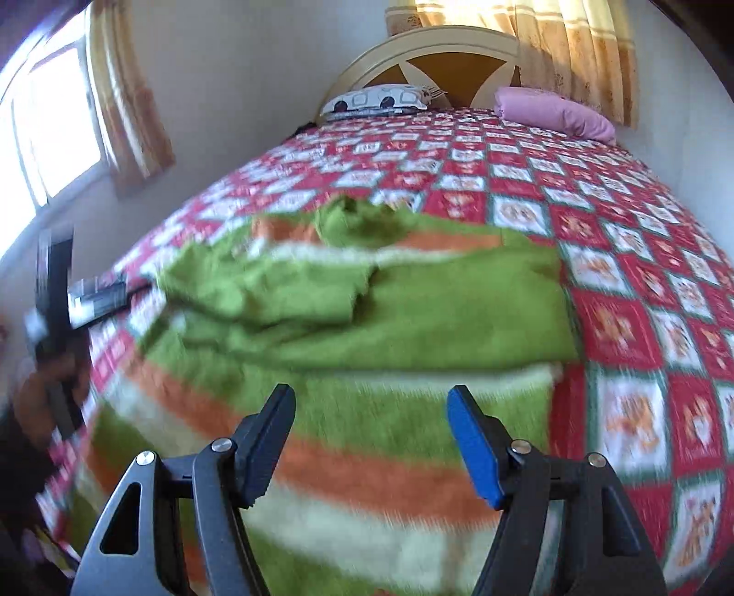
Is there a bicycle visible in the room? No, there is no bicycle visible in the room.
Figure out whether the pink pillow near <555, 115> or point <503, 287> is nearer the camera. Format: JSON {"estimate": "point <503, 287>"}
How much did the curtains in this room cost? The price of the curtains cannot be determined from the photo.
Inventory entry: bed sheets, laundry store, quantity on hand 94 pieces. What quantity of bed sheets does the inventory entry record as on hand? 94 pieces
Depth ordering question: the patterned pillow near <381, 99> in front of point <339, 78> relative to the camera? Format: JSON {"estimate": true}
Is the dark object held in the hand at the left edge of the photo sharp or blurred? The object held at the left edge appears blurred.
